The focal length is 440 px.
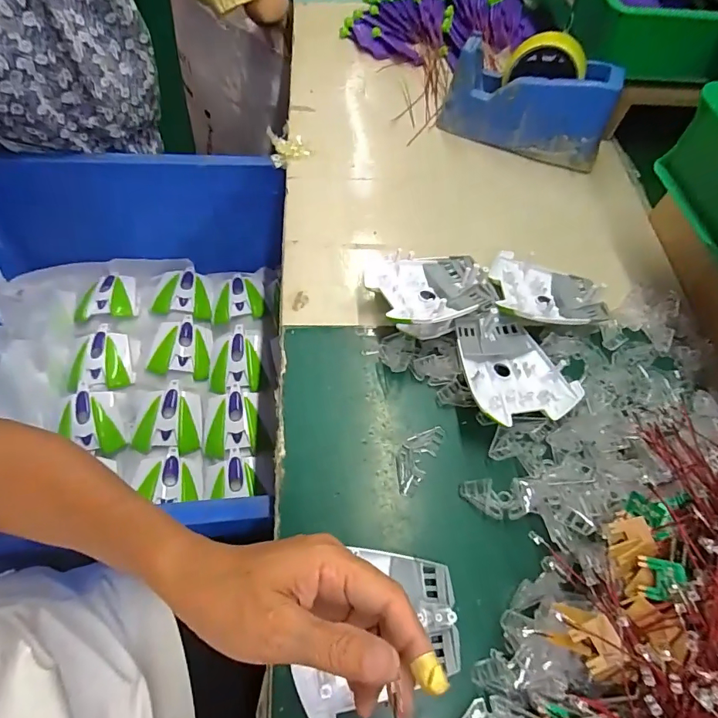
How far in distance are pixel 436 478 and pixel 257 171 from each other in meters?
0.484

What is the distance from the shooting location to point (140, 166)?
60.4 centimetres

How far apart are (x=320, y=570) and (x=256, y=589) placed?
0.104 ft

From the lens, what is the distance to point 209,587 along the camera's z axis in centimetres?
21.6

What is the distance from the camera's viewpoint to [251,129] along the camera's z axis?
0.982 meters

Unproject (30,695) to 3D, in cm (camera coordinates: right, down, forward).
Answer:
(-22.0, 22.6, 29.6)

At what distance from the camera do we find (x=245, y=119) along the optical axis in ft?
3.175

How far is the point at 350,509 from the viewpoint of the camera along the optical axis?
1.159 ft

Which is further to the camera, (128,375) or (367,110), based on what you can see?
(128,375)

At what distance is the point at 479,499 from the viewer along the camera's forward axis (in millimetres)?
354

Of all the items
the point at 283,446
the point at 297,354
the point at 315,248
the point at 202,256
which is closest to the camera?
the point at 283,446

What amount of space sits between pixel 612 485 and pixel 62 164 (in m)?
0.740

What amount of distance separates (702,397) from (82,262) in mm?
861

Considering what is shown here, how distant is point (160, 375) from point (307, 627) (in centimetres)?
54.7

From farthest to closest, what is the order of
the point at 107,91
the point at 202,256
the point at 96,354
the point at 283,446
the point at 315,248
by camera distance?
the point at 202,256 → the point at 96,354 → the point at 107,91 → the point at 315,248 → the point at 283,446

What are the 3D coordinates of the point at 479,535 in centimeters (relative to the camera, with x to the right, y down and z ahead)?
(9.5, 14.0, 34.9)

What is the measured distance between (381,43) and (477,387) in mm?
596

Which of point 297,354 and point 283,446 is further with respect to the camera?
point 297,354

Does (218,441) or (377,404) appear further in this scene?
(218,441)

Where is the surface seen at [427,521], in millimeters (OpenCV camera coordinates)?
(55, 130, 353)

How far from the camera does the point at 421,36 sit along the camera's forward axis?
2.215 ft

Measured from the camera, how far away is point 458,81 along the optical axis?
1.786 ft

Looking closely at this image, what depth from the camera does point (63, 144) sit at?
579 millimetres
